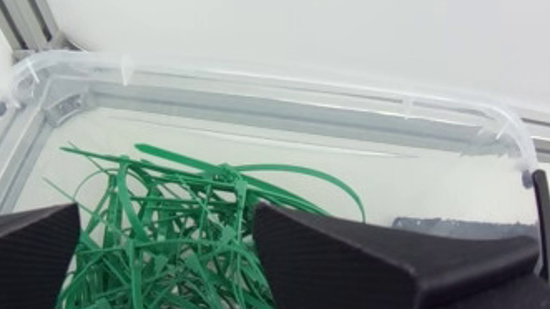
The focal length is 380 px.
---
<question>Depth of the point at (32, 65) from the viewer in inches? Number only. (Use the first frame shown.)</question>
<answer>12.1</answer>
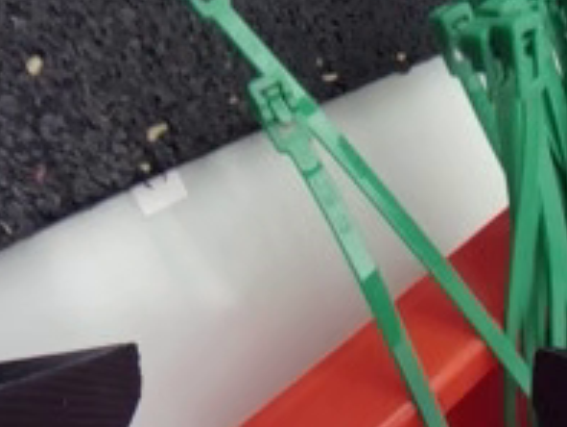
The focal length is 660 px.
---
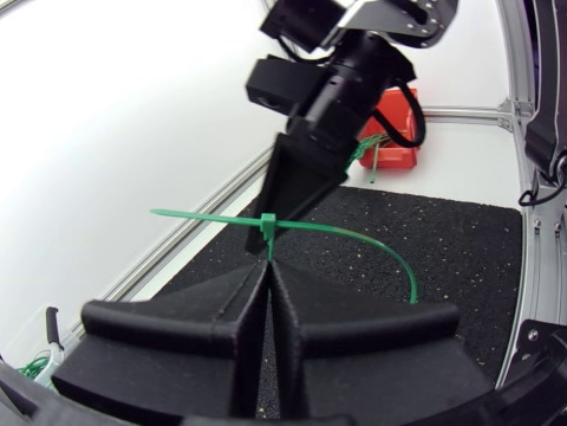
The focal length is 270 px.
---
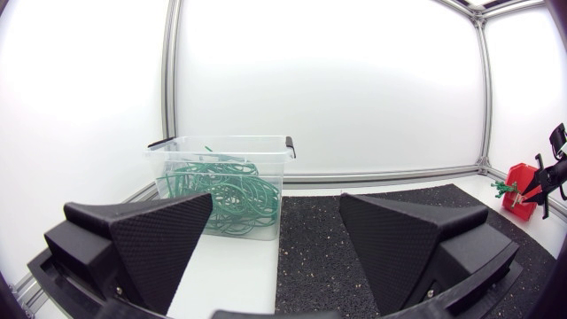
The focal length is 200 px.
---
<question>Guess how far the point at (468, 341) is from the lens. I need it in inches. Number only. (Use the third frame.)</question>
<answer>9.3</answer>
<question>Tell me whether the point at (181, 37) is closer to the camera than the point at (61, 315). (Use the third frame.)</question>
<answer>No</answer>
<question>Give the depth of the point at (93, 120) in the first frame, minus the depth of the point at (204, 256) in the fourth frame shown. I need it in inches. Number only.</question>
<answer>2.9</answer>
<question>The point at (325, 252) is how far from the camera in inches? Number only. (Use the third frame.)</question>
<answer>17.5</answer>
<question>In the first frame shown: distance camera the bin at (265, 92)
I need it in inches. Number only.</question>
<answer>14.0</answer>
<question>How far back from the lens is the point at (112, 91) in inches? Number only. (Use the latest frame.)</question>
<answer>13.8</answer>
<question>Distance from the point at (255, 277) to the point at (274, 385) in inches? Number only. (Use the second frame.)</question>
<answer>1.3</answer>
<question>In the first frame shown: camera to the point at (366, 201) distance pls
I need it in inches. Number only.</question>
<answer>13.4</answer>
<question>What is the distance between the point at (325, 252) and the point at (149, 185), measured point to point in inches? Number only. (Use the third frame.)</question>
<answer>17.3</answer>
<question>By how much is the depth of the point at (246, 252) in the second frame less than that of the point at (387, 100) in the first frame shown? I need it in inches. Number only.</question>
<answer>6.4</answer>
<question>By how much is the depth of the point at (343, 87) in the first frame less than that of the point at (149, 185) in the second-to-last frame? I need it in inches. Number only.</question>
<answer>8.9</answer>
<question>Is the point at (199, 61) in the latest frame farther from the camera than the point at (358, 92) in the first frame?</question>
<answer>Yes</answer>
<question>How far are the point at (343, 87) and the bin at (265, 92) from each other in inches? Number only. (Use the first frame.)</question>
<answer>3.0</answer>
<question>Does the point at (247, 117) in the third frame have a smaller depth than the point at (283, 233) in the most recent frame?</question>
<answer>No</answer>
